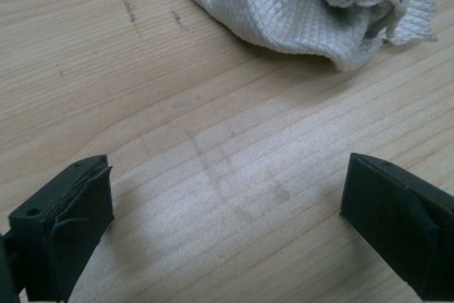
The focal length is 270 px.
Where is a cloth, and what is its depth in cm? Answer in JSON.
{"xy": [322, 24], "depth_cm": 10.5}
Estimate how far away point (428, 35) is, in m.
0.125
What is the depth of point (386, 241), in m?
0.072
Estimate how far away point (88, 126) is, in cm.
11.9
